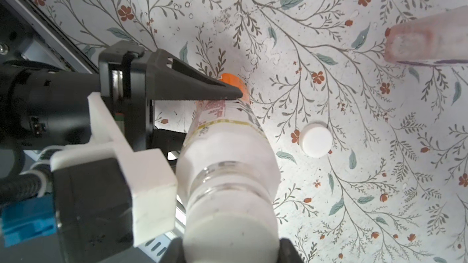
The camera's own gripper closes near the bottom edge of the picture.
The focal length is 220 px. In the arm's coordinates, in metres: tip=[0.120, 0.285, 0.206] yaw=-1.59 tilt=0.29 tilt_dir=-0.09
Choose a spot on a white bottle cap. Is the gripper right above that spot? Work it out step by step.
White bottle cap: pixel (230, 248)
Spot straight below the gripper: (232, 253)
Error right in the picture ≈ 0.000 m
Error up in the picture ≈ 0.010 m
Picture right, in the arm's axes = (cos(yaw), sin(yaw)) = (cos(-1.59), sin(-1.59)) = (-0.019, -1.000)
Picture up, in the arm's axes = (-sin(yaw), cos(yaw)) = (1.000, -0.019)
Move = error right × picture right + error up × picture up = 0.000 × (-0.019, -1.000) + 0.010 × (1.000, -0.019) = (0.010, 0.000) m
New position = tip + move = (0.120, 0.285) + (0.010, 0.000) = (0.130, 0.285) m
Distance to move = √(0.010² + 0.000²) = 0.010 m
Lined up (within 0.02 m)? 0.010 < 0.02, so yes
